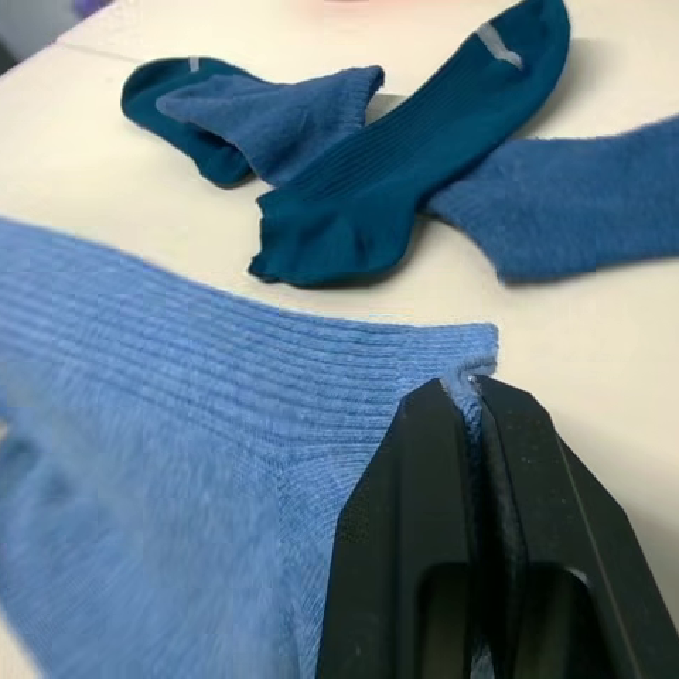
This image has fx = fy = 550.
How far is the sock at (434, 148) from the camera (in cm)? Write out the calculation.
True size ≈ 18.2 cm
Opposite edges: (265, 279), (566, 46)
Size in the image = √((566 − 265)² + (279 − 46)²) = 381 px
Distance = focal length × true size / size in the image = 550 × 18.2 / 381 = 26.3 cm
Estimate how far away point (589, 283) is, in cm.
19.5
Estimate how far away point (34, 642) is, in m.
0.161
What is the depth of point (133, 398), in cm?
13.4
